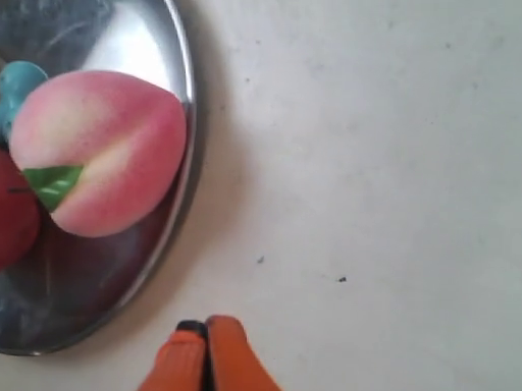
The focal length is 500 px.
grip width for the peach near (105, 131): 7.1 centimeters
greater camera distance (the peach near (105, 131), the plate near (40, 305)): the plate
